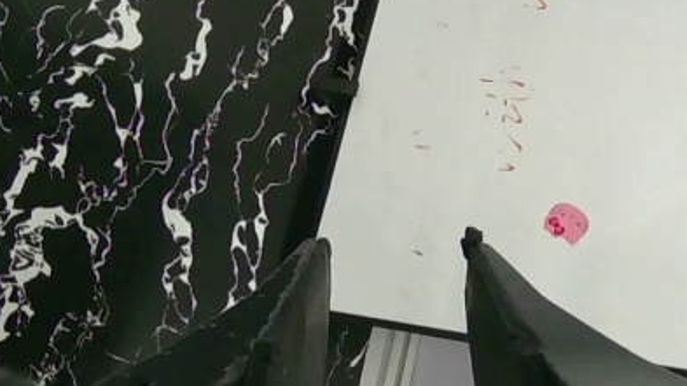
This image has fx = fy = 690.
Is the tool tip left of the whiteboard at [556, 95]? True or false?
True.
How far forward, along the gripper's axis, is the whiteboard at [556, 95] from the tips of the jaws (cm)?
28.4 cm.
